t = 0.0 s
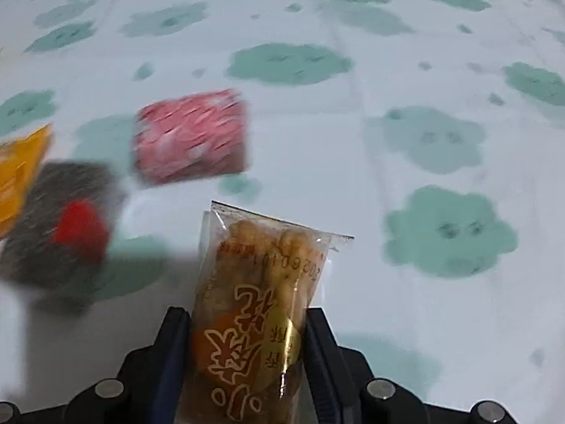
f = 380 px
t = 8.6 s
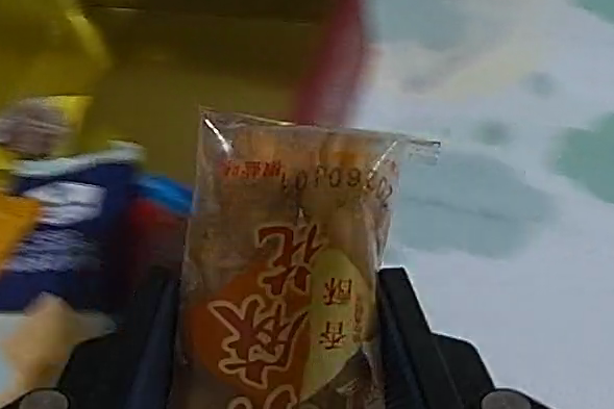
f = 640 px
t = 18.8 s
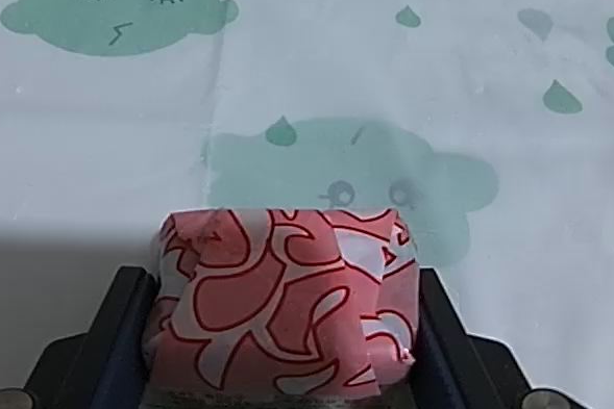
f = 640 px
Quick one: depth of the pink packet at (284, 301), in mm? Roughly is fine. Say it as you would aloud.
One hundred millimetres
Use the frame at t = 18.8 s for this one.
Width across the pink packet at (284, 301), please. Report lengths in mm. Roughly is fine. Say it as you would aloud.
Forty-three millimetres
